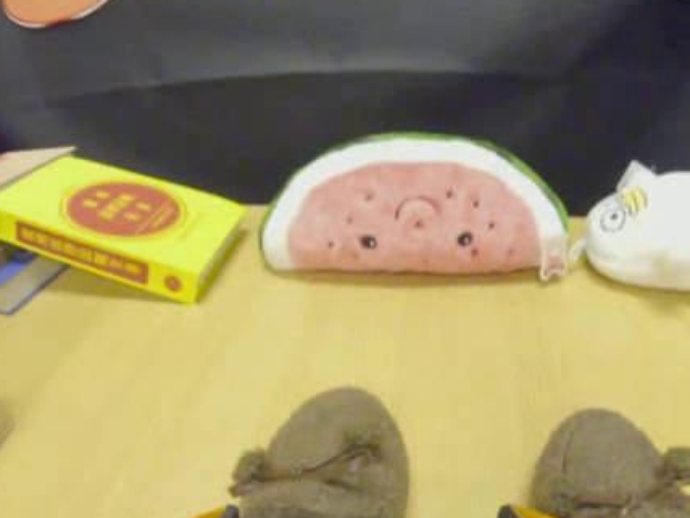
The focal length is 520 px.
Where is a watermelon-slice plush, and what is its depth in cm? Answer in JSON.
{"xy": [415, 208], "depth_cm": 47.3}
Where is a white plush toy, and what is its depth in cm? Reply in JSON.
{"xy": [676, 228], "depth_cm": 43.4}
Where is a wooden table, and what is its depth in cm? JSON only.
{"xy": [463, 357], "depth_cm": 40.4}
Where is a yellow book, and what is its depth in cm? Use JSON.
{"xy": [116, 225], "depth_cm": 48.9}
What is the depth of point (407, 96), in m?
0.714
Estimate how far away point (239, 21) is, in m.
0.664
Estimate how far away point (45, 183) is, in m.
0.513
